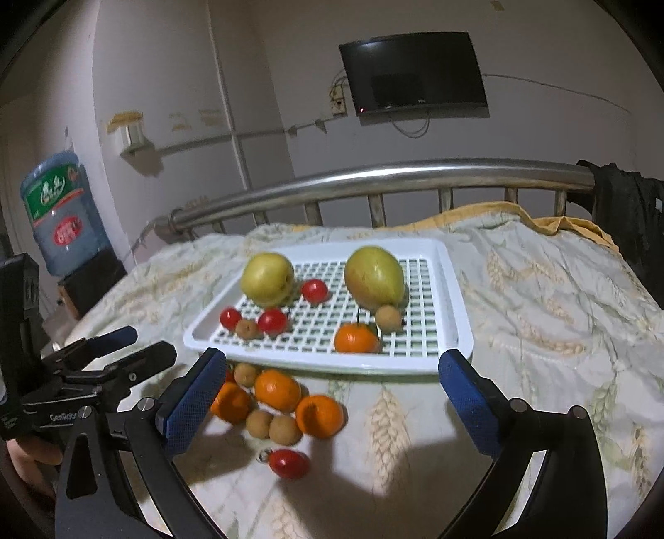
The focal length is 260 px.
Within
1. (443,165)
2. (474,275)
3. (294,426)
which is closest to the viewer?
(294,426)

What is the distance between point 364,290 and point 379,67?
1.366 metres

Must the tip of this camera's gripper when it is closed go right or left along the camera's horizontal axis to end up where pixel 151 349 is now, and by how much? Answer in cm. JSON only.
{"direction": "left", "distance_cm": 11.4}

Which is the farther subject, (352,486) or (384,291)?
(384,291)

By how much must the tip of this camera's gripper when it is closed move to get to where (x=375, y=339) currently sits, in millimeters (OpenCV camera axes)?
(39, 19, 91)

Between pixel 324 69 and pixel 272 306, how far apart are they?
4.909 ft

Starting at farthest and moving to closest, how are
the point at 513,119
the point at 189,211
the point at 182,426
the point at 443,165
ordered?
the point at 513,119 → the point at 189,211 → the point at 443,165 → the point at 182,426

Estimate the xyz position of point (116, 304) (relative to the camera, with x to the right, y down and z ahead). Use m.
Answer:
(-0.427, 0.054, 0.375)

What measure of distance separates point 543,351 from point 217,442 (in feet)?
1.036

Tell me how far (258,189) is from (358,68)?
1.090 metres

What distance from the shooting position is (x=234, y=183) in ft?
3.450

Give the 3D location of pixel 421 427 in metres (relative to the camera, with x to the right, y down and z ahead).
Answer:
(0.070, 0.116, 0.164)

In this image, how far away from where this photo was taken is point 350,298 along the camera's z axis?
1.073ft

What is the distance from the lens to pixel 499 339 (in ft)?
0.693

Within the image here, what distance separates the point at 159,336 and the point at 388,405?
343 millimetres

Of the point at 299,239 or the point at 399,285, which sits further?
the point at 299,239

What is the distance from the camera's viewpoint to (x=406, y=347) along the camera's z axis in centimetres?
23.2

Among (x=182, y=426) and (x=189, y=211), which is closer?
(x=182, y=426)

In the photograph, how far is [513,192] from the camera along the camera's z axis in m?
0.386

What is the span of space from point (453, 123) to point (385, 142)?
424 mm

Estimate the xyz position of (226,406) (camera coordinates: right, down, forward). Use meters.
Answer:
(-0.089, 0.110, 0.185)

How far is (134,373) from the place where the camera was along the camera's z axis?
0.110 m

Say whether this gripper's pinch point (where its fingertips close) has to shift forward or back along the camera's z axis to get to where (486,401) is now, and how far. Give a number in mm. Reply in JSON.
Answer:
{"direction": "back", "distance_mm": 64}

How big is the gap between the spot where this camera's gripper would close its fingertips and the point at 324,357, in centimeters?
8.5

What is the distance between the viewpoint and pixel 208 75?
77.7 centimetres

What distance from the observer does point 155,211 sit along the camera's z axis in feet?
2.238

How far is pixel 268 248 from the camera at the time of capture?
500 millimetres
